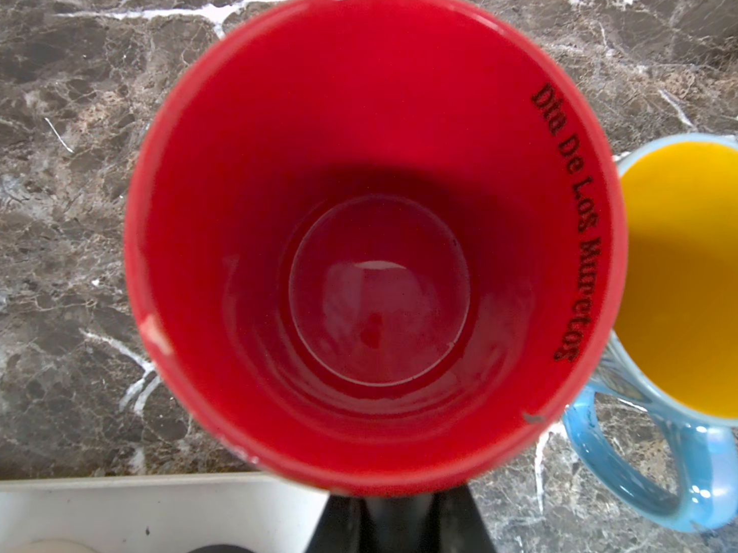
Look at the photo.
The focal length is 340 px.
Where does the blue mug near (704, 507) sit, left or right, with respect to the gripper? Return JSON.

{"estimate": "right"}

